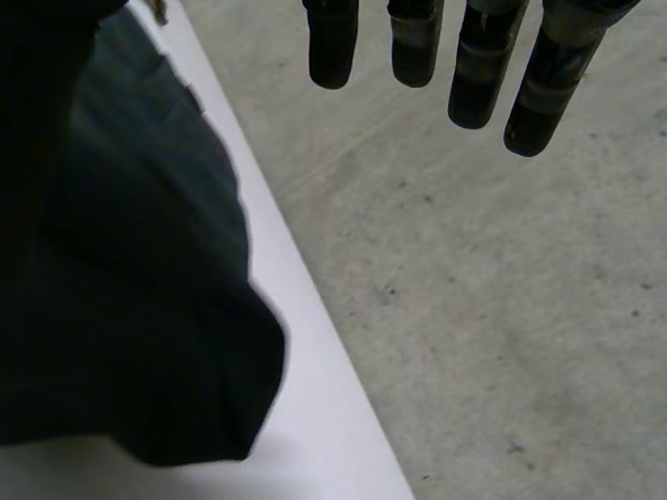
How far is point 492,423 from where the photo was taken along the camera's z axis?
19.22 inches

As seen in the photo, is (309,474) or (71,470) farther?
(309,474)

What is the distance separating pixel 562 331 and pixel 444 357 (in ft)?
0.375

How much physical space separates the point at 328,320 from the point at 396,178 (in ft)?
0.629

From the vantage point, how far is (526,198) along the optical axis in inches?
21.96

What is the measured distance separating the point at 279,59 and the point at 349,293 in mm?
411

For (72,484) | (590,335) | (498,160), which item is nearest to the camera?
(72,484)

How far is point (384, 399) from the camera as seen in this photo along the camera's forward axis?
1.765ft

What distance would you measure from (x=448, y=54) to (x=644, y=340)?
0.410 m

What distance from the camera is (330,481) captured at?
33.5 centimetres

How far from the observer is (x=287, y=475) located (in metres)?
0.286

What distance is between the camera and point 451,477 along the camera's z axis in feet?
1.588

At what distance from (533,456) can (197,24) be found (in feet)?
2.846

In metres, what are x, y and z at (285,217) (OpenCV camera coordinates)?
(-0.064, -0.042, 0.683)

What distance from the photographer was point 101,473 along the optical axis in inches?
6.77

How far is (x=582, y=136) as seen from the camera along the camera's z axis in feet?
1.832

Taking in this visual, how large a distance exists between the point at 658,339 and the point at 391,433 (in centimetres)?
25.9

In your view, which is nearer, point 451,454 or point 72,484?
point 72,484

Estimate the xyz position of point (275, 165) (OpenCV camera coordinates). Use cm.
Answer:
(-8.1, -11.8, 72.4)

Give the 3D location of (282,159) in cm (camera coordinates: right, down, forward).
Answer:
(-7.2, -12.7, 72.5)

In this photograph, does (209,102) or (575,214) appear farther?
(209,102)

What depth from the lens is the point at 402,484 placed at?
1.580 feet

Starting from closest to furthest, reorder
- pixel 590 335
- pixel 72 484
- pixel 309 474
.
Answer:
pixel 72 484 → pixel 309 474 → pixel 590 335
